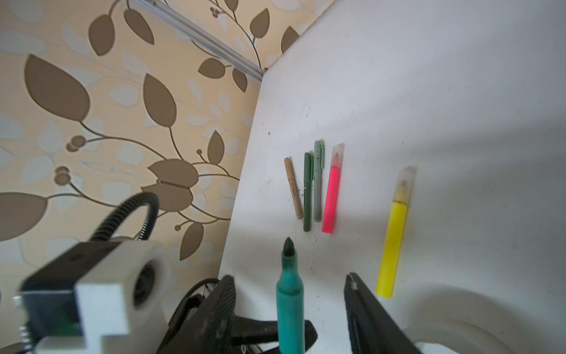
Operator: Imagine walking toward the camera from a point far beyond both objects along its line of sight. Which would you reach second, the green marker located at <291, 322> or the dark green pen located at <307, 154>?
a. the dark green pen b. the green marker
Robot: b. the green marker
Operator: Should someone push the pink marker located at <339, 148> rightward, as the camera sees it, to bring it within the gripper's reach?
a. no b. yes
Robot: a. no
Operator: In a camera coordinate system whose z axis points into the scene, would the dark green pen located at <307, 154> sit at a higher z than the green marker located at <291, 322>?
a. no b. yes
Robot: b. yes
